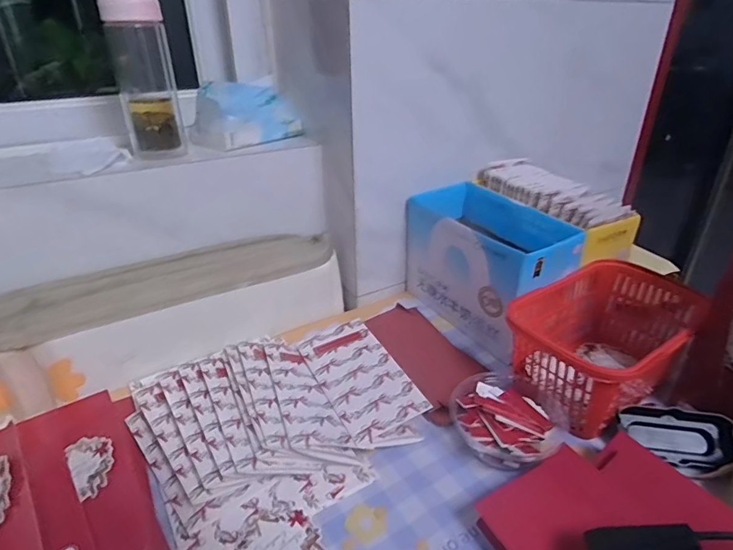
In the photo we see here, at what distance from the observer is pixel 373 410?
0.492 meters

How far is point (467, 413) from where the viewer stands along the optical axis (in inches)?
19.56

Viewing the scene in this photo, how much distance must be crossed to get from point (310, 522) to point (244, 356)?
7.77 inches

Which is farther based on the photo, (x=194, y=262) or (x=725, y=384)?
(x=194, y=262)

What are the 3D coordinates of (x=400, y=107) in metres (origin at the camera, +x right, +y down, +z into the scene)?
(0.046, -0.225, 0.646)

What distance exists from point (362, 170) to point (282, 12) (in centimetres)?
26.6

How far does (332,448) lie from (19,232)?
0.437m

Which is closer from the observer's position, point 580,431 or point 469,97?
point 580,431

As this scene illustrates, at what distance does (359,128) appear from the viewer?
612 millimetres

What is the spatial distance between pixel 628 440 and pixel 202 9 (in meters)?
0.796

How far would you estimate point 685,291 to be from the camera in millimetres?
560

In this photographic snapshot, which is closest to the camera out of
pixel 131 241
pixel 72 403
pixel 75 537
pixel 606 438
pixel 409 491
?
pixel 75 537

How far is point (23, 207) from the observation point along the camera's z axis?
55.9 cm

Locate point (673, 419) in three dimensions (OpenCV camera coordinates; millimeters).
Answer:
(318, 149, 485)

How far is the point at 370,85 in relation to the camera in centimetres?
59.9

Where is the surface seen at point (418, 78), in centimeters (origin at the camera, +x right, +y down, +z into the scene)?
(7.2, -26.4, 64.3)

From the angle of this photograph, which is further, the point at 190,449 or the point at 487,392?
the point at 487,392

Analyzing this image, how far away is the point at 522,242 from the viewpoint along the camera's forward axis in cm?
64.1

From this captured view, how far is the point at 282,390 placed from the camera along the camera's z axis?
1.654ft

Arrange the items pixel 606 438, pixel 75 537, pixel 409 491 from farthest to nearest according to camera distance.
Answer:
pixel 606 438, pixel 409 491, pixel 75 537

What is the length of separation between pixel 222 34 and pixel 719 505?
0.840 m

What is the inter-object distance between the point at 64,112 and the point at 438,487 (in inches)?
28.00

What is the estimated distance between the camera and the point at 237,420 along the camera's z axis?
473mm
